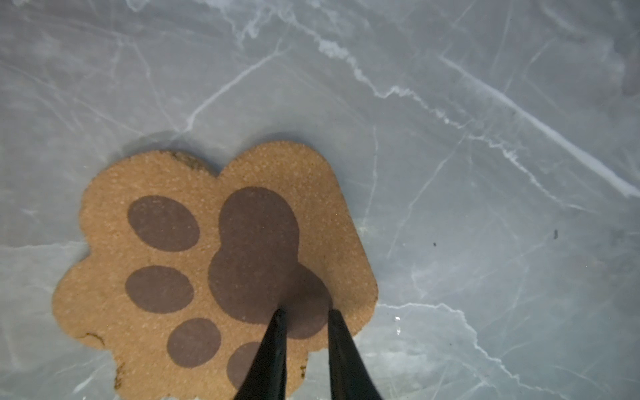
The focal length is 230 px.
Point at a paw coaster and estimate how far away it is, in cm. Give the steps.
Position in the image: (212, 250)
Edges: (58, 285), (367, 261)
Apparent span = √((367 − 58)² + (285 − 261)²) = 310 px
True span ≈ 12.0 cm
Distance from the camera = focal length × true span / apparent span = 230 × 12.0 / 310 = 8.9 cm
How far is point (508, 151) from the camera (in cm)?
10.0
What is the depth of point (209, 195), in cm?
8.4
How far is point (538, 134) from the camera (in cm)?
10.0
